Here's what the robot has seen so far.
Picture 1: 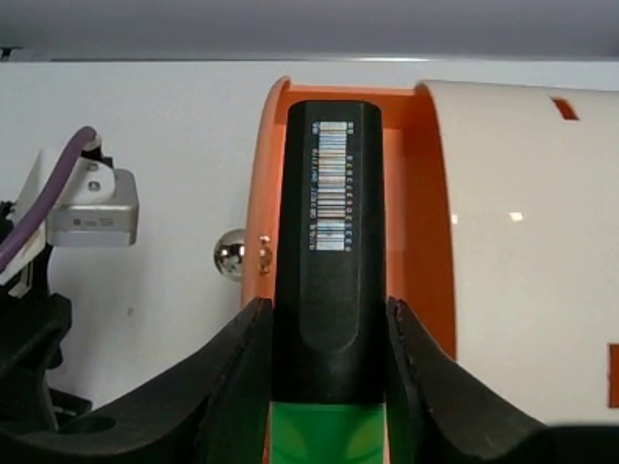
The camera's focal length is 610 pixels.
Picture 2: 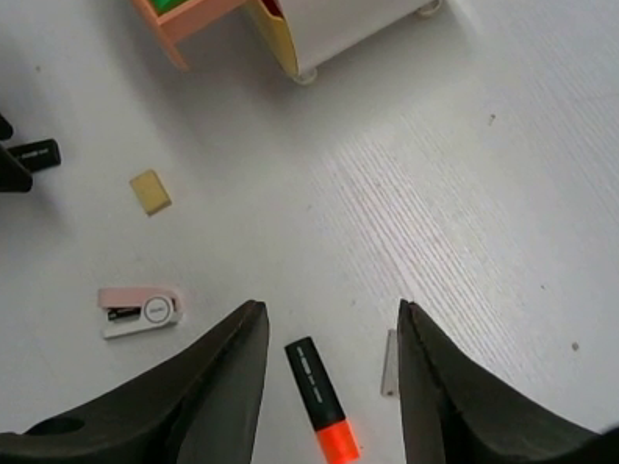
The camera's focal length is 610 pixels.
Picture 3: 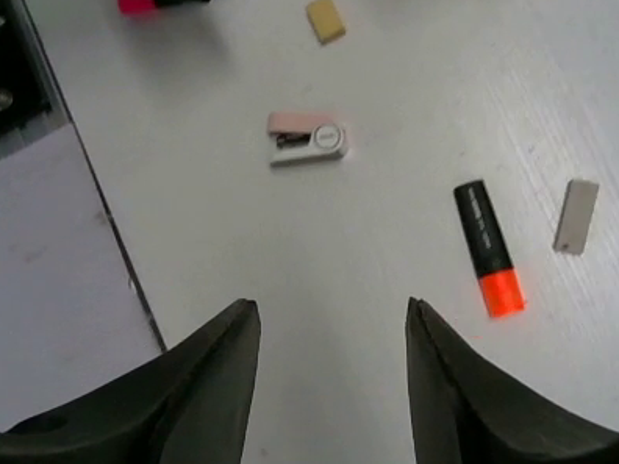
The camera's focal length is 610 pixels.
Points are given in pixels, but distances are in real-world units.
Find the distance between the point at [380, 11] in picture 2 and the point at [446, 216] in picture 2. Close to 7 in.
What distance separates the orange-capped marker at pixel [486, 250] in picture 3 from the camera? 18 in or so.
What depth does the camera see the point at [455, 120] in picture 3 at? Depth: 19 in.
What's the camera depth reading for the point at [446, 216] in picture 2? 20 in or so.
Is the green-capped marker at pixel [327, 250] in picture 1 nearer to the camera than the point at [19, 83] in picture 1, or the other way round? The green-capped marker at pixel [327, 250] in picture 1 is the nearer one.
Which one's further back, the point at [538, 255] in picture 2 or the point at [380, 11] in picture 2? The point at [538, 255] in picture 2, I'd say.
